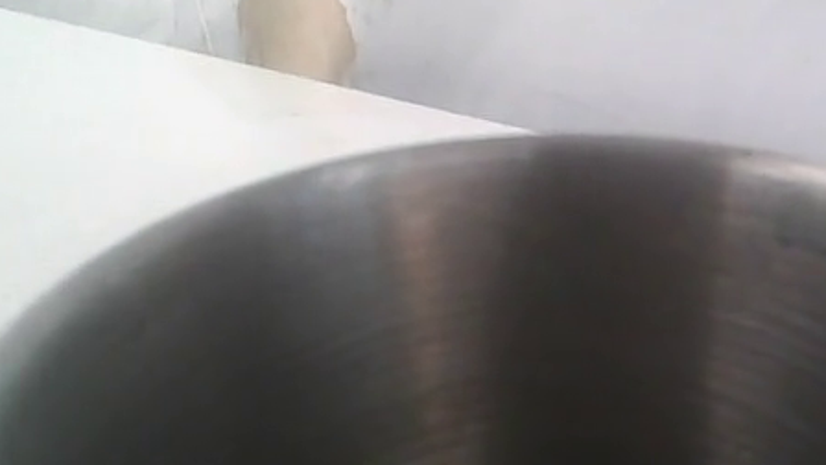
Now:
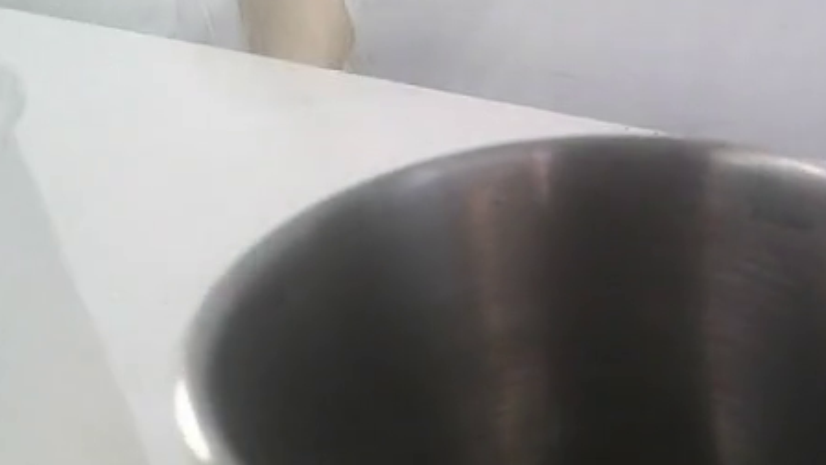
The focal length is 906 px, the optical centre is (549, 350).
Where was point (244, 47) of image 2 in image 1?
[237, 57]
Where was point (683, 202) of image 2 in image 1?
[690, 221]
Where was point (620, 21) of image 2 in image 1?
[632, 44]
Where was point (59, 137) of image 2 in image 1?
[34, 141]
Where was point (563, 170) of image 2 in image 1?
[536, 174]
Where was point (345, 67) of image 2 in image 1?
[344, 83]
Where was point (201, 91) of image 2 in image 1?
[190, 100]
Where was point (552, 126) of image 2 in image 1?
hidden
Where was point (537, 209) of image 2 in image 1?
[501, 223]
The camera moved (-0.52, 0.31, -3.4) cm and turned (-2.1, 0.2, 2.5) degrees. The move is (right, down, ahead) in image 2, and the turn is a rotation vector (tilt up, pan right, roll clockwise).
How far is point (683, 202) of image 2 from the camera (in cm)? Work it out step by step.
Same point in image 1: (690, 221)
Lens distortion: small
With the camera's turn undone = (690, 221) rotated by (2.1, -0.2, -2.5) degrees = (681, 181)
Shift in y = 181 - 202 = -21 px
Pixels from centre = 181 - 350 = -169 px
Depth = (focal length * move down - pixels from centre * move ahead) / shift = (906 * 0.31 - (-169) * (-3.4)) / (-21) = (280.86 - 574.6) / (-21) = -293.74 / (-21) = 14.0 cm
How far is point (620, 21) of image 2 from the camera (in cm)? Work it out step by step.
Same point in image 1: (632, 44)
Lens distortion: small
With the camera's turn undone = (632, 44) rotated by (2.1, -0.2, -2.5) degrees = (616, 3)
Shift in y = 3 - 21 = -18 px
Pixels from centre = 3 - 350 = -347 px
Depth = (focal length * move down - pixels from centre * move ahead) / shift = (906 * 0.31 - (-347) * (-3.4)) / (-18) = (280.86 - 1179.8) / (-18) = -898.94 / (-18) = 49.9 cm
